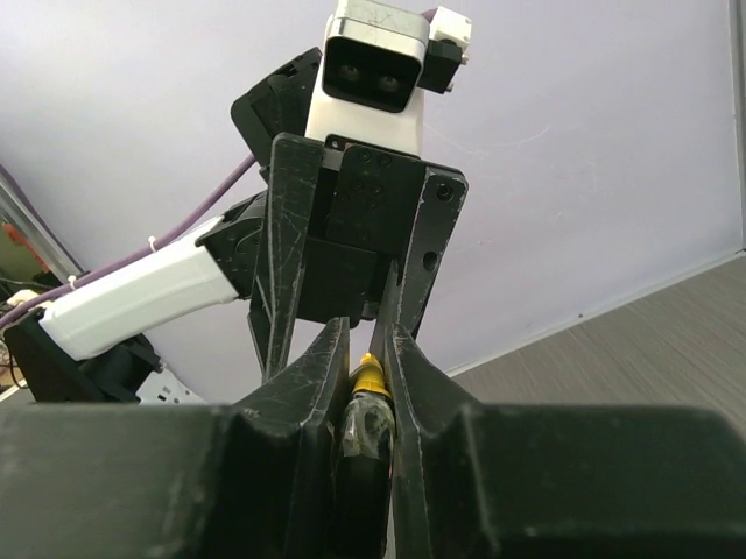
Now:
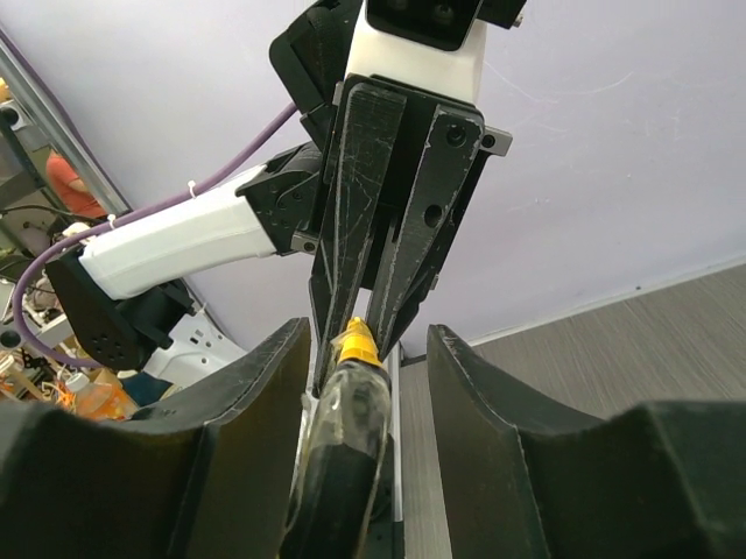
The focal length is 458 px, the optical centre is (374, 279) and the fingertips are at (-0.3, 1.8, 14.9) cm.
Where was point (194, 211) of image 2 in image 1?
[155, 264]
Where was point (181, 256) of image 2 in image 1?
[144, 310]
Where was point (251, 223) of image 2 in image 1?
[212, 270]
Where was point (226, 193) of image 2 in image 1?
[186, 245]
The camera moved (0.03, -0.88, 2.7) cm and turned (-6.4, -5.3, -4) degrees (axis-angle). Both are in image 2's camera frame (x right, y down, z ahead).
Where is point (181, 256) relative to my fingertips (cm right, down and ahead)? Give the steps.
Same point in image 1: (144, 310)
Lens distortion: small
Without the rotation = (144, 310) rotated by (6.4, 5.3, 4) degrees = (195, 245)
Shift in x = 195 − 181 = 14 px
Pixels from centre = 195 − 374 = -179 px
Depth = (focal length × move right − pixels from centre × move ahead) / shift = (458 × 0.03 − (-179) × 2.7) / 14 = (13.74 − (-483.3)) / 14 = 497.04 / 14 = 35.5 cm
Right of the camera ≈ -15.1 cm
Down from the camera ≈ -1.7 cm
From the fingertips = (right, down, depth) − fingertips = (-15.1, -1.7, 35.5) − (-0.3, 1.8, 14.9) = (-14.8, -3.5, 20.6) cm
Between the fingers? no
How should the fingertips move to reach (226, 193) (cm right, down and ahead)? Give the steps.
Same point in image 1: (186, 245)
Lens distortion: small, but the point shifts too little to triangulate reliably
Depth by eye ≈ 31.9 cm
Right of the camera = (x − centre x) × depth / focal length = (226 − 374) × 31.9 / 458 = -10.3 cm
Down from the camera = (y − centre y) × depth / focal length = (193 − 279) × 31.9 / 458 = -6.0 cm
From the fingertips = (right, down, depth) − fingertips = (-10.3, -6.0, 31.9) − (-0.3, 1.8, 14.9) = (-10.0, -7.8, 17.0) cm
Between the fingers? no
